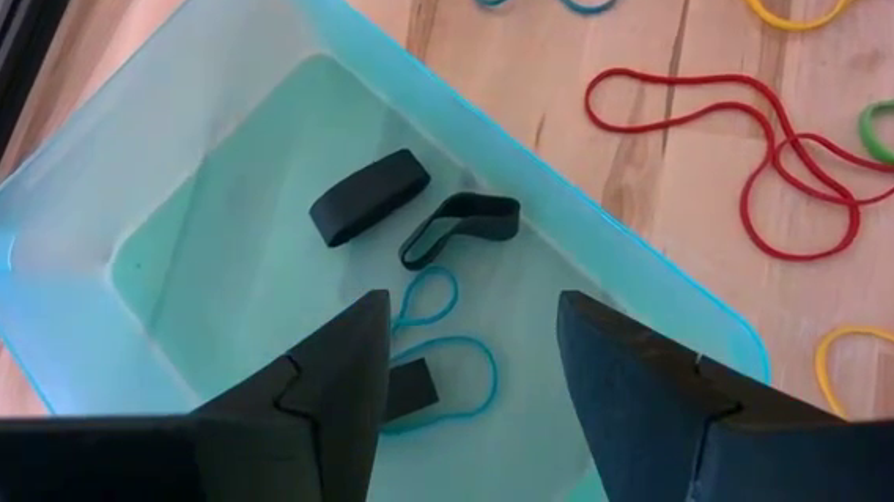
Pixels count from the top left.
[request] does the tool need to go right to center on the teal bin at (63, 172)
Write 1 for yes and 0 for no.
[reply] 0
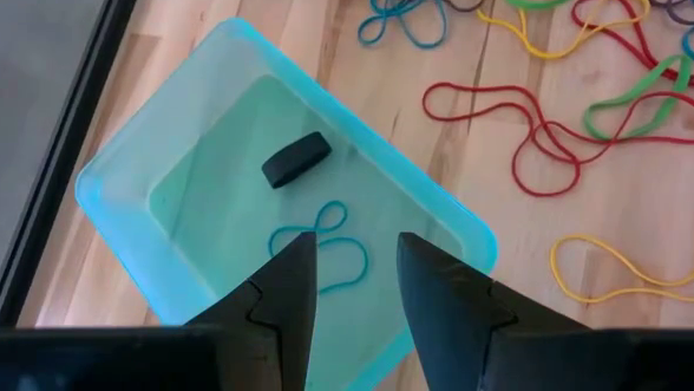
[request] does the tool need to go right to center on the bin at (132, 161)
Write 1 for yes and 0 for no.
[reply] 0
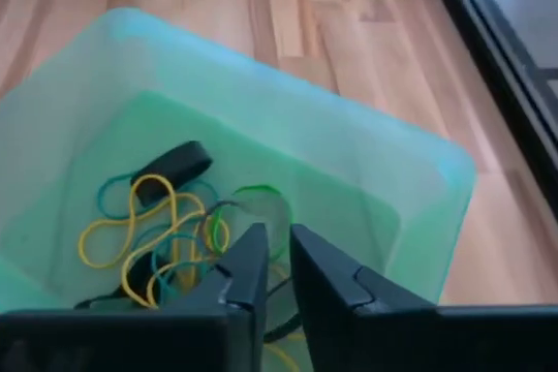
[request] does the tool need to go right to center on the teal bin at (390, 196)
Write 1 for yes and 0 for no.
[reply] 1
